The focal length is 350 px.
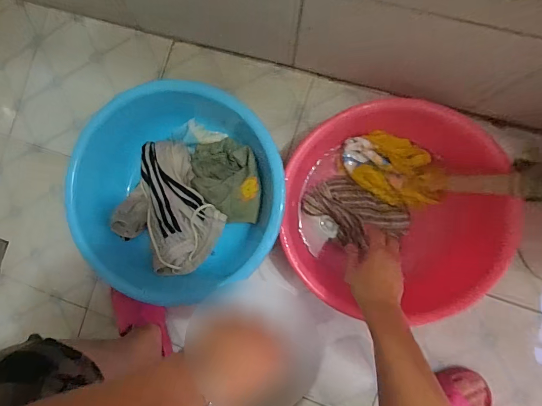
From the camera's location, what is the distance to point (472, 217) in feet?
2.197

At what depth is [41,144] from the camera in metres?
0.702

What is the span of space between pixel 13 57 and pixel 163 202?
493mm

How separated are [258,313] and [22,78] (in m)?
0.717

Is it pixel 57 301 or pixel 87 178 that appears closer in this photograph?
pixel 87 178

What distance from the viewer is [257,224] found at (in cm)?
66.5

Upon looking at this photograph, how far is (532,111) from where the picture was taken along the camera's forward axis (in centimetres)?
62.8

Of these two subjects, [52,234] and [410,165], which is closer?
[410,165]

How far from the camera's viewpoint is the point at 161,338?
2.098 feet

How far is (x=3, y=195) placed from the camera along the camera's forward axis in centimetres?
69.2

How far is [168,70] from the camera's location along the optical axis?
0.721 m

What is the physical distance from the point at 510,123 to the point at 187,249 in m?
0.605

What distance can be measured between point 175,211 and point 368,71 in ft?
1.436

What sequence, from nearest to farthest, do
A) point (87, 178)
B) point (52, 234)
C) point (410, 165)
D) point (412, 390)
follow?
point (412, 390)
point (87, 178)
point (410, 165)
point (52, 234)

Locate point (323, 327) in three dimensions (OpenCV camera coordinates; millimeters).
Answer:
(97, 241, 693)

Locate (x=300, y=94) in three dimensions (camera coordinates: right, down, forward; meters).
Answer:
(0.053, -0.213, 0.714)

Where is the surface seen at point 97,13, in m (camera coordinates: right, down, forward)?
(-0.369, -0.403, 0.712)

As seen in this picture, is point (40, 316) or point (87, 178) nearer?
point (87, 178)

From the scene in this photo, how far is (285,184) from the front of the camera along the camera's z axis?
0.583 m

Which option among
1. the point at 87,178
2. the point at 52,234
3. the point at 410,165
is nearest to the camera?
the point at 87,178

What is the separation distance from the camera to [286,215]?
1.932 feet

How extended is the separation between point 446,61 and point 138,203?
1.925 feet

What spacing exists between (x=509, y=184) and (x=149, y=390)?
676 millimetres
